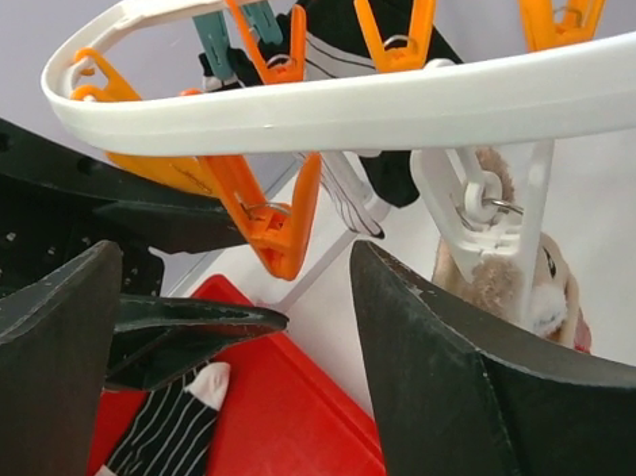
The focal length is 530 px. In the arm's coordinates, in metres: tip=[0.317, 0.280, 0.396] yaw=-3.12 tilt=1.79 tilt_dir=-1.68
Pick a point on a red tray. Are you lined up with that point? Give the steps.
Red tray: pixel (295, 441)
Going straight down, the gripper lands: below the picture
Gap right in the picture ≈ -0.160 m
Gap up in the picture ≈ 0.161 m
Picture right, in the arm's axes = (cos(yaw), sin(yaw)) = (cos(-3.12), sin(-3.12)) = (-1.000, -0.022)
Picture up, in the arm's axes = (-sin(yaw), cos(yaw)) = (0.022, -1.000)
Move = gap right * picture right + gap up * picture up = -0.160 * (-1.000, -0.022) + 0.161 * (0.022, -1.000) = (0.164, -0.157) m
Target = tip + move = (0.317, 0.280) + (0.164, -0.157) = (0.481, 0.123) m
Distance to move = sqrt(0.164^2 + (-0.157)^2) = 0.227 m
Lined up (within 0.02 m)? 0.227 >= 0.02, so no
